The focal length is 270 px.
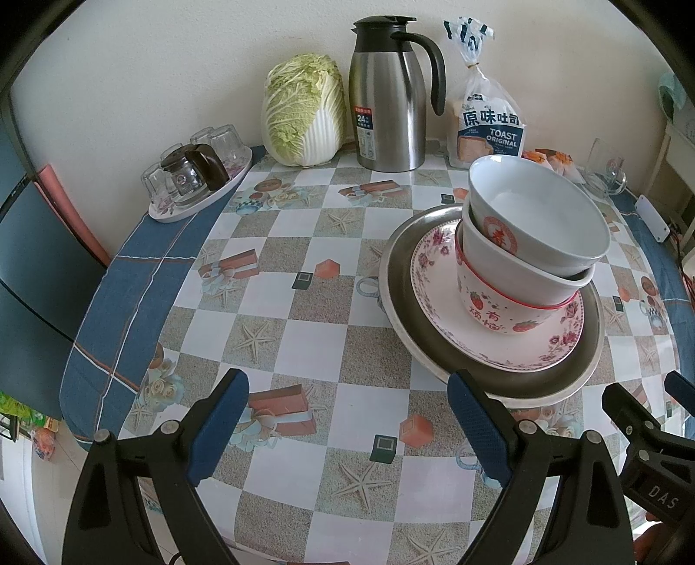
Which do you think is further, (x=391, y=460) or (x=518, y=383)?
(x=391, y=460)

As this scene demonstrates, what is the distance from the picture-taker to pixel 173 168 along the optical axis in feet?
1.267

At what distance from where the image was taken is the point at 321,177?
430mm

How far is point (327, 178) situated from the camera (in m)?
0.426

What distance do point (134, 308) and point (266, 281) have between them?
246mm

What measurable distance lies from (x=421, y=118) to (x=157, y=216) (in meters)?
0.554

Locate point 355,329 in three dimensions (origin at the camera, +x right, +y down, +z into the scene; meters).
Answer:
(0.009, 0.032, 0.270)

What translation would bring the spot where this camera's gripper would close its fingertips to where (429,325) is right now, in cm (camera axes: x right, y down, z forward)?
(6.4, -1.4, 6.6)

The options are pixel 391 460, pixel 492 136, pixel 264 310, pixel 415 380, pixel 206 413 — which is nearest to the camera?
pixel 206 413

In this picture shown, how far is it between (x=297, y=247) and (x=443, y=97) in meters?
0.306

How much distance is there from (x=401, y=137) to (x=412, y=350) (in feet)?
1.157

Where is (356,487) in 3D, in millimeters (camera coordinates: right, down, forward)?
(9, 161, 185)

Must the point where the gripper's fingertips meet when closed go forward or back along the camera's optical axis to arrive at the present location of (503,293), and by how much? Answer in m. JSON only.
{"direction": "forward", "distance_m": 0.025}

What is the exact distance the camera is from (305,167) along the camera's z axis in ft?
1.503

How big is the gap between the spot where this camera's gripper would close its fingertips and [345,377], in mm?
120

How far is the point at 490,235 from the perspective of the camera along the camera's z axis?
0.141 m

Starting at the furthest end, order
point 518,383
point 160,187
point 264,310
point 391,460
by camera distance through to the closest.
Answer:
point 160,187
point 264,310
point 391,460
point 518,383

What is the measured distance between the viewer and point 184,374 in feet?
0.860

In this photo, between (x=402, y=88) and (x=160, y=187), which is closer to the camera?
(x=402, y=88)

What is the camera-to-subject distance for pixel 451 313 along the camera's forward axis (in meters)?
0.223

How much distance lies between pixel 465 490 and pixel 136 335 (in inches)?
17.67

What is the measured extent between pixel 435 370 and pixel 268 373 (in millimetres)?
165

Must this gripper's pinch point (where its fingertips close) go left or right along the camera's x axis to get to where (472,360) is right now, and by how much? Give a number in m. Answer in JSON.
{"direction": "right", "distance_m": 0.092}

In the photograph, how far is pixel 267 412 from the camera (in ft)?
0.760

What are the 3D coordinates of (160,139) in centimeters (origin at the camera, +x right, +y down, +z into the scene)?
(-53.2, -45.5, 52.3)

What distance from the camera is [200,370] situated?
26.3cm

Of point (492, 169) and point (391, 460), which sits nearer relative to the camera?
point (492, 169)
